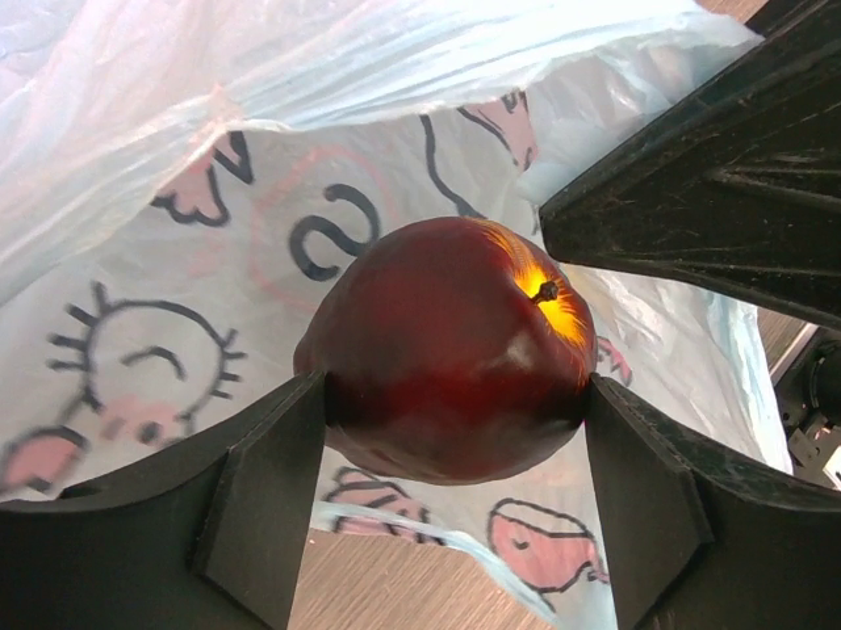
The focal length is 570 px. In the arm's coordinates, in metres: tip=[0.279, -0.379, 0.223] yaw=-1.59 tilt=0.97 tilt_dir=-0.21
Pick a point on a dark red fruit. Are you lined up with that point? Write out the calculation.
Dark red fruit: pixel (448, 340)
Spot straight below the gripper: (450, 386)
Offset right in the picture ≈ -0.007 m
Offset up in the picture ≈ 0.011 m
Picture right, in the arm's axes = (cos(yaw), sin(yaw)) = (cos(-1.59), sin(-1.59)) = (-0.019, -1.000)
Picture up, in the arm's axes = (-sin(yaw), cos(yaw)) = (1.000, -0.019)
Move = offset right * picture right + offset up * picture up = -0.007 * (-0.019, -1.000) + 0.011 * (1.000, -0.019) = (0.011, 0.007) m
New position = tip + move = (0.279, -0.379) + (0.011, 0.007) = (0.290, -0.372) m
Length of the move = sqrt(0.011^2 + 0.007^2) = 0.013 m
Lined up (within 0.02 m)? 0.013 < 0.02, so yes
